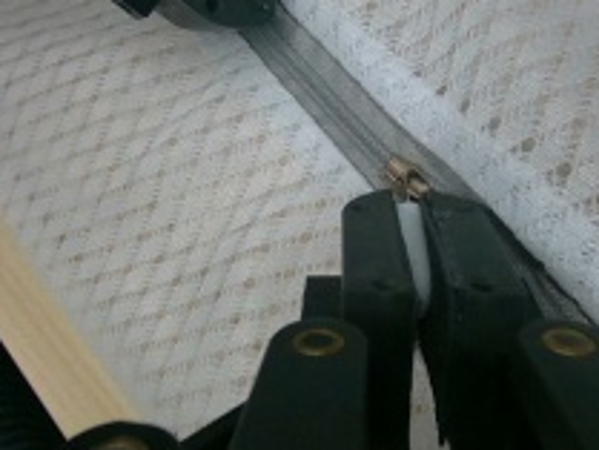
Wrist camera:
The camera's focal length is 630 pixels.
If you measured straight from point (x=597, y=216) to point (x=219, y=408) with a ruler, what would you get, in cm? Just the number. Answer: 8.0
Depth of point (x=434, y=296) from the viewer, in cm? Just the number. Answer: 7.9
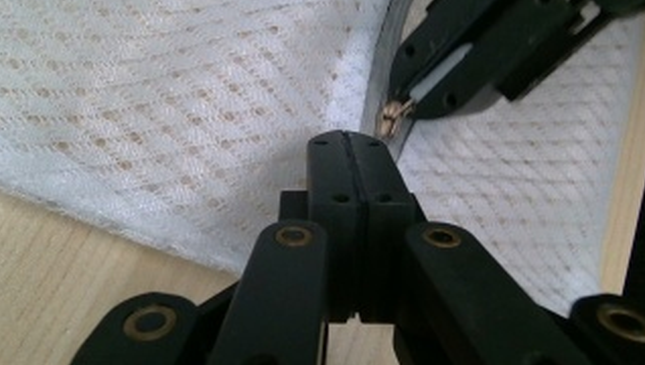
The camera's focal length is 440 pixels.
If you measured straight from point (x=347, y=181) to point (x=86, y=195) with a ruler, what would you get, in cm? Just the number. Answer: 6.0
Depth of point (x=187, y=293) from the viewer, in cm? Just the number. Answer: 10.0
